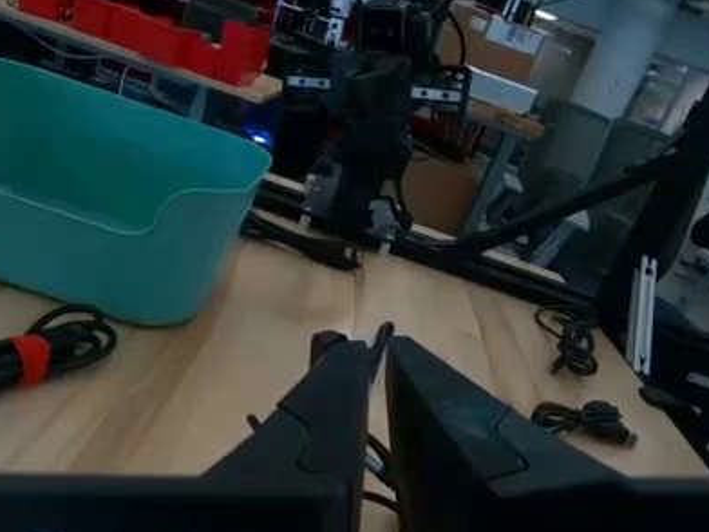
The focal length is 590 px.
So is point [559, 40] further from the camera than 20 feet, would you say?
Options: No | Yes
Answer: No
Give me the depth of the bin at [58, 180].
Options: 2.9 feet | 1.8 feet | 1.1 feet | 0.7 feet
Answer: 1.8 feet
I'd like the distance from the camera to point [563, 346].
Options: 4.2 feet | 2.1 feet
Answer: 2.1 feet
Which one is farther, camera-wise: point [536, 167] or point [243, 319]?
Options: point [243, 319] | point [536, 167]
Answer: point [536, 167]
I'd like the distance from the camera to point [565, 62].
Options: 15.0 feet | 29.7 feet | 21.1 feet
Answer: 15.0 feet
how far is the bin at [58, 180] from point [644, 35] in real life
Options: 16.3 feet | 8.9 feet | 4.9 feet | 2.7 feet
Answer: 16.3 feet
